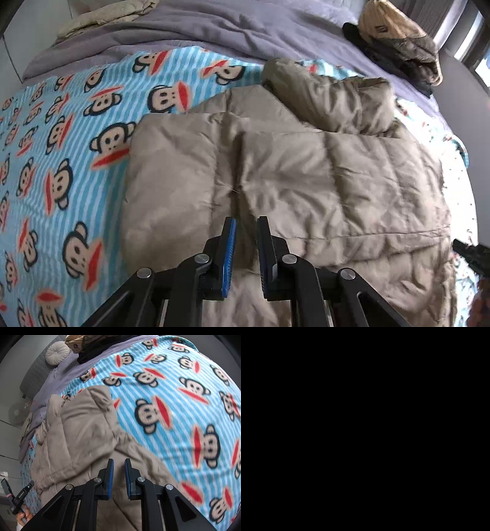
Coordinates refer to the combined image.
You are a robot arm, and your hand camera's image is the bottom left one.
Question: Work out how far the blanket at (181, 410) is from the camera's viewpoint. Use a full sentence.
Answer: The blanket at (181, 410) lies at roughly 144 mm from the camera.

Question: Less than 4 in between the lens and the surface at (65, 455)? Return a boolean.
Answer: false

